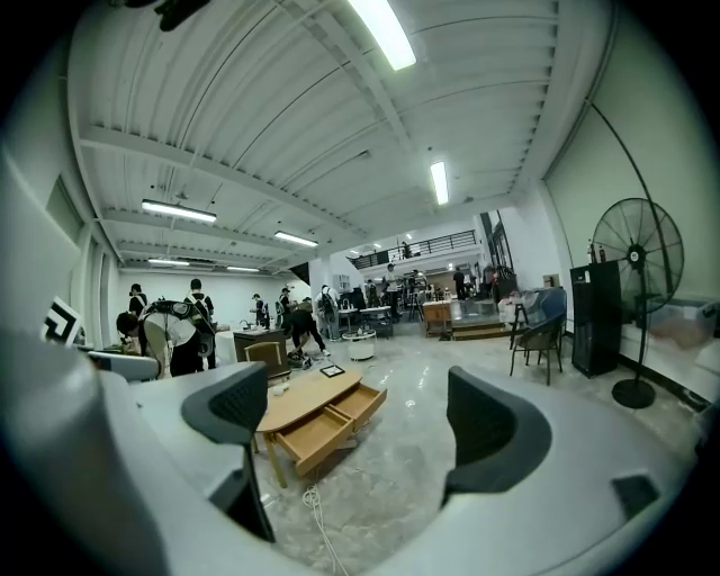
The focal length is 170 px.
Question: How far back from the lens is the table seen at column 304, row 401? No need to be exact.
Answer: Around 0.9m

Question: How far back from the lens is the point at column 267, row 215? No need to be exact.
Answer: Around 3.0m

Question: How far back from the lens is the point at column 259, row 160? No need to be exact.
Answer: Around 1.7m

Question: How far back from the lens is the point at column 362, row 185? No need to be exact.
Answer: Around 2.6m

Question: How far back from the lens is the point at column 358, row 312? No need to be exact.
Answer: Around 4.8m

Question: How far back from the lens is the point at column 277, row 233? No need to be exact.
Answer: Around 3.2m

